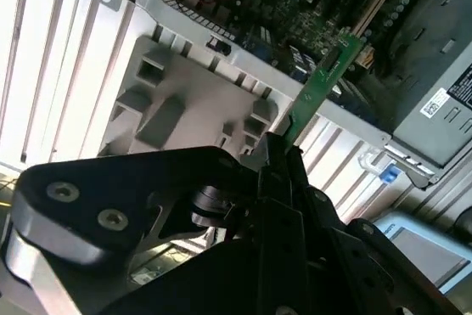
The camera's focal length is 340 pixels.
**What is the real-world size of the ram at x=325, y=77 at its longest in meters? Round it.**
0.06 m

